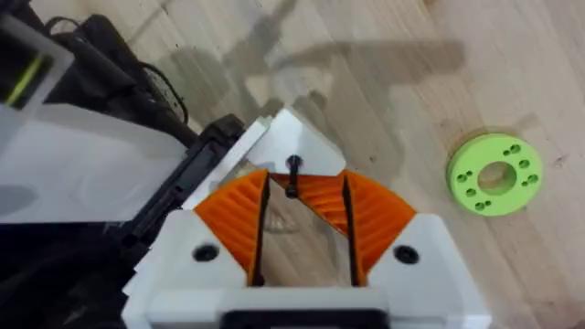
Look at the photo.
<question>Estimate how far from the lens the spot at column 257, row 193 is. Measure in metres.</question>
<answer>0.156 metres from the camera.</answer>
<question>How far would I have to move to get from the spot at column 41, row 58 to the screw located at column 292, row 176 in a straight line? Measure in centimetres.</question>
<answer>13.2 centimetres or so.</answer>
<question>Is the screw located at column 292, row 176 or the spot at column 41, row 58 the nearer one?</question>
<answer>Looks like the spot at column 41, row 58.</answer>
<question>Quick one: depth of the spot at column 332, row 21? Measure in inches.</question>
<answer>Approximately 13.4 inches.</answer>
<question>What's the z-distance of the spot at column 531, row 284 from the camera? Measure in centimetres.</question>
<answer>The depth is 39.9 centimetres.</answer>
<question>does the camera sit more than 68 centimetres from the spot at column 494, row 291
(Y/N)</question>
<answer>N</answer>
